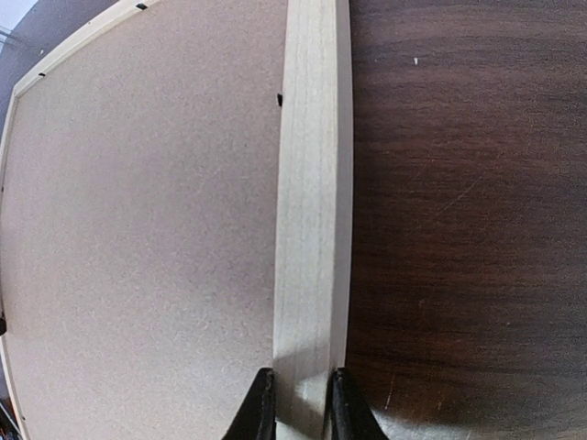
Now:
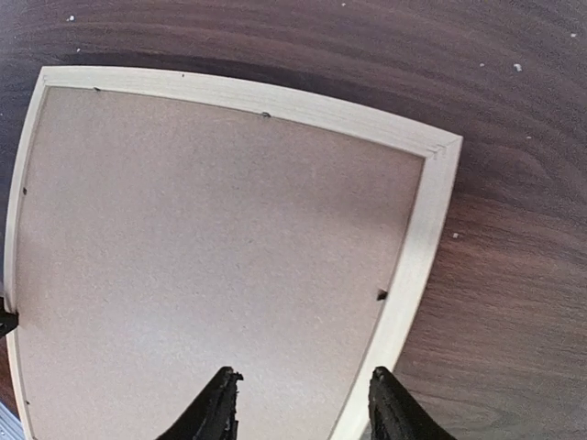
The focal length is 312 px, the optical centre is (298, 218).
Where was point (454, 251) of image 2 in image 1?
[425, 80]
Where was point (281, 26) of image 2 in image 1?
out of view
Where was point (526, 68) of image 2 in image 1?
out of view
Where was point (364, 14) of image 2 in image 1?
out of view
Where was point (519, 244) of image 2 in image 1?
[536, 50]
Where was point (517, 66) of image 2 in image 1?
out of view
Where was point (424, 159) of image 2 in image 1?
out of view
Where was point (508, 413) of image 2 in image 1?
out of view
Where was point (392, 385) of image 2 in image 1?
on the gripper
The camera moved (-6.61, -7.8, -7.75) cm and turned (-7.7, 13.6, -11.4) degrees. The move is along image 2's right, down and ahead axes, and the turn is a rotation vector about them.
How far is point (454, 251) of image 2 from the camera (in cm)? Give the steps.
Match in image 1: (425, 80)
Lens distortion: too large to triangulate
Estimated depth: about 18.1 cm
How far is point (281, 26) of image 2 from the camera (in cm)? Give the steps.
Match in image 1: out of view, so can't triangulate
Estimated depth: about 19.2 cm
